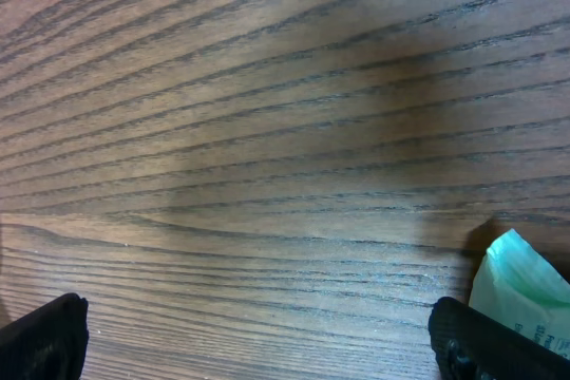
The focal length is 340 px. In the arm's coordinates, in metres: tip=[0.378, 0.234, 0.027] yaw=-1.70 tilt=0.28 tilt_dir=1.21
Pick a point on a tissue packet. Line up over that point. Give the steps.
Tissue packet: at (525, 296)
Going straight down, the gripper lands at: (292, 253)
Gap right in the image ≈ 0.067 m
Gap up in the image ≈ 0.008 m, ignoring height (the point only appears below the landing spot because of the viewpoint)
Image right, in the arm's axes = (cos(yaw), sin(yaw)) = (cos(-1.70), sin(-1.70)) = (-0.129, -0.992)
Image up, in the arm's axes = (-sin(yaw), cos(yaw)) = (0.992, -0.129)
Move = gap right · image right + gap up · image up = 0.067 · (-0.129, -0.992) + 0.008 · (0.992, -0.129) = (-0.001, -0.067) m
Target = tip + move = (0.378, 0.234) + (-0.001, -0.067) = (0.377, 0.167) m
Length of the move = √((-0.001)² + (-0.067)²) = 0.067 m
Already lined up (within 0.02 m)? 0.067 ≥ 0.02, so no
